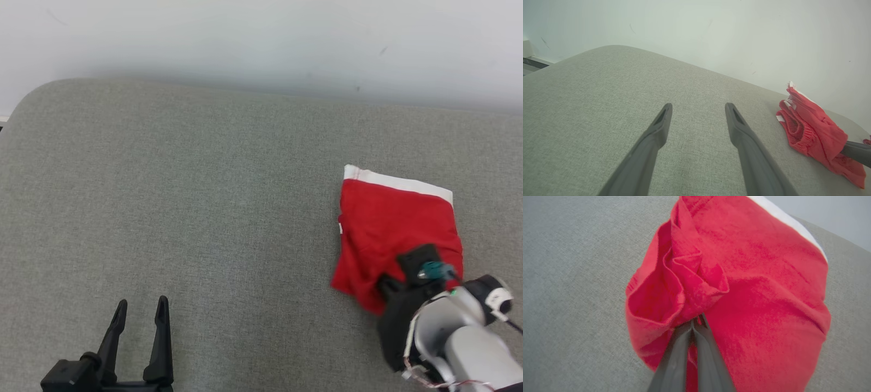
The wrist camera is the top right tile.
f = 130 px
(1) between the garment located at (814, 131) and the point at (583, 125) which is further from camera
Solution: The farther one is the garment located at (814, 131).
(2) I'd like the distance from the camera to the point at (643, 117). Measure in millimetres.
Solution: Roughly 210 millimetres from the viewpoint.
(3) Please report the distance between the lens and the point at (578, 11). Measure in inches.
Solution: About 20.4 inches.
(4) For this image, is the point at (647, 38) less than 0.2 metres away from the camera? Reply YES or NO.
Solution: NO
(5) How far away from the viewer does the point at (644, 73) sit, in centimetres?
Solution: Around 30.6 centimetres.
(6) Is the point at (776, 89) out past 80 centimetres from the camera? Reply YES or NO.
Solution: NO
